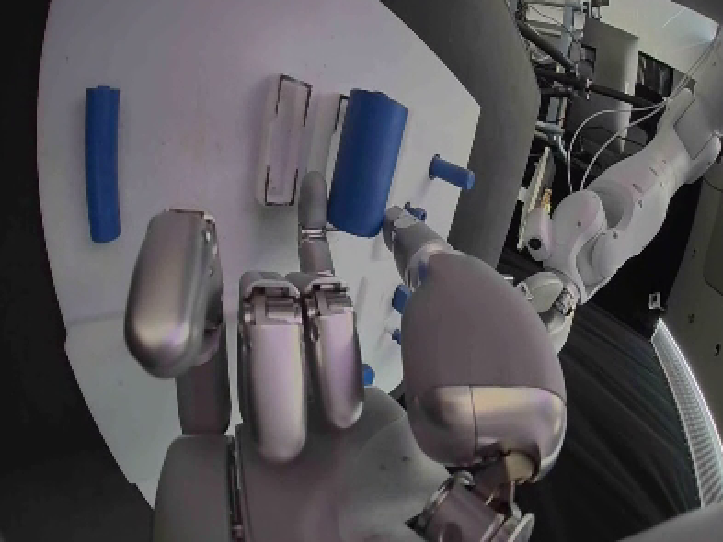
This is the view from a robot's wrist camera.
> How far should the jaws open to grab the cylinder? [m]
0.029m
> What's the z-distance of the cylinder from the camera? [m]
0.116m
